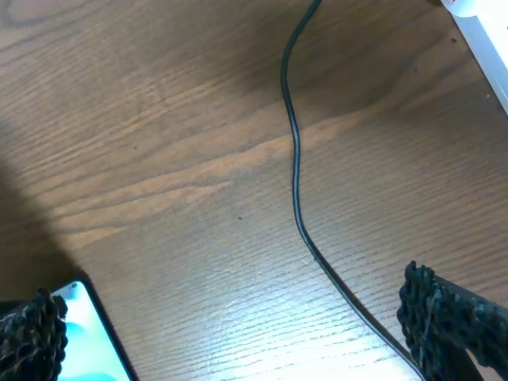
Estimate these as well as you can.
Q1. how much left or right till im lined up with the phone
[a] 11 centimetres to the left [b] 11 centimetres to the right
A1. [a]

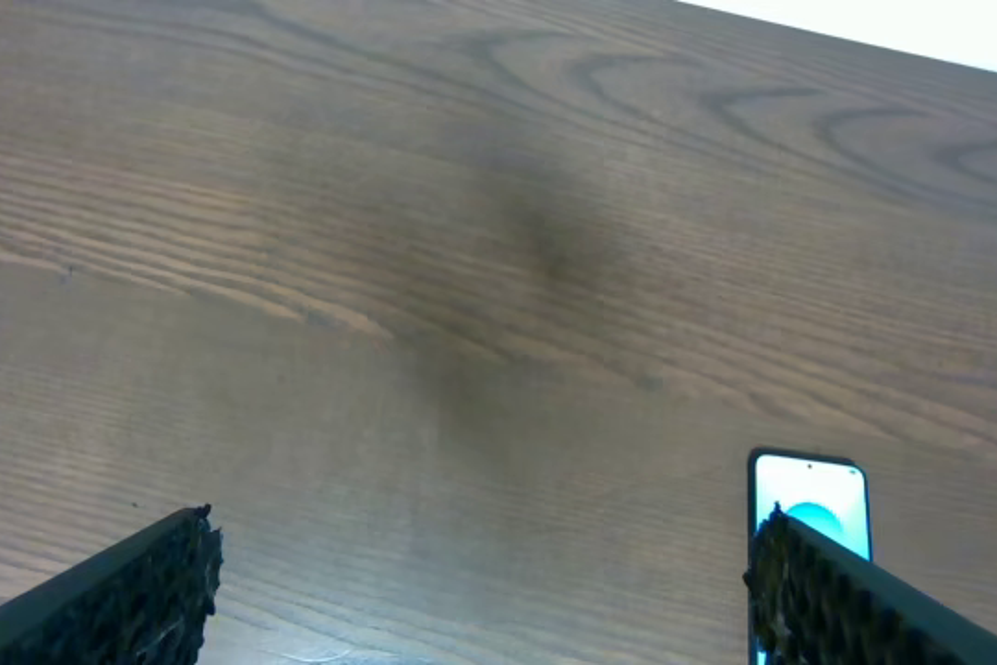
Q2. how much left or right till im lined up with the phone
[a] 21 centimetres to the right [b] 21 centimetres to the left
A2. [a]

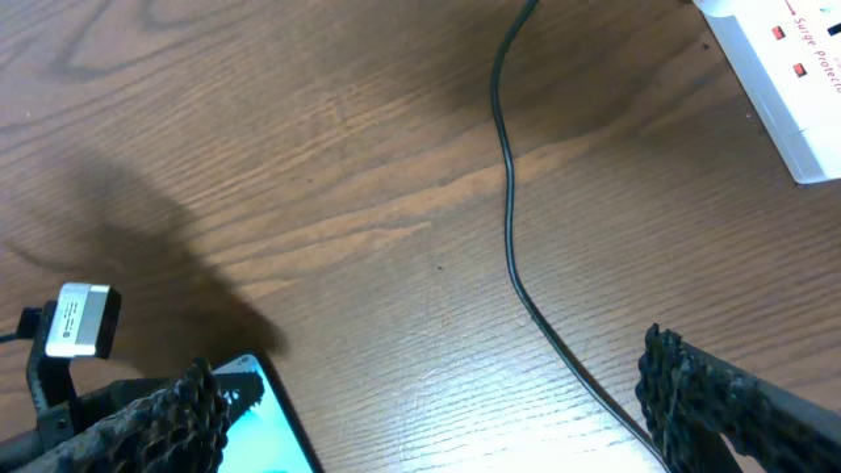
Q3. how much left or right till im lined up with the white adapter @ (778, 34)
[a] 19 centimetres to the right [b] 19 centimetres to the left
A3. [a]

